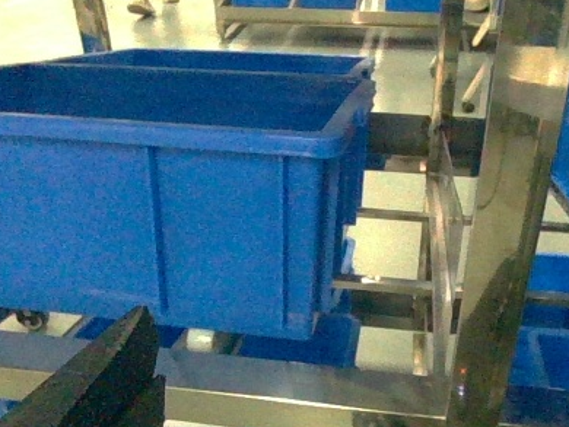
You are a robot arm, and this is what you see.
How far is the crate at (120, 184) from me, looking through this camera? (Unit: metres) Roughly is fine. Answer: 0.46 meters
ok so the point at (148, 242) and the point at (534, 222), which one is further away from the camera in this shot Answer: the point at (148, 242)
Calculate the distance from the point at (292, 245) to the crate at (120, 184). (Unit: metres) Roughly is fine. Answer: 0.14 meters
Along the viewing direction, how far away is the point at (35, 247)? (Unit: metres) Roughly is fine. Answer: 0.50 meters
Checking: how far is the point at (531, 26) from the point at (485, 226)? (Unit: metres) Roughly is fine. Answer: 0.11 meters
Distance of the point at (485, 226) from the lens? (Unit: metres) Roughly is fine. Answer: 0.32 meters
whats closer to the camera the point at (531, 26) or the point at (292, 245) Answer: the point at (531, 26)
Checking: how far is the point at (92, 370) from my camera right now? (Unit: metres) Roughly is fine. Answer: 0.08 meters
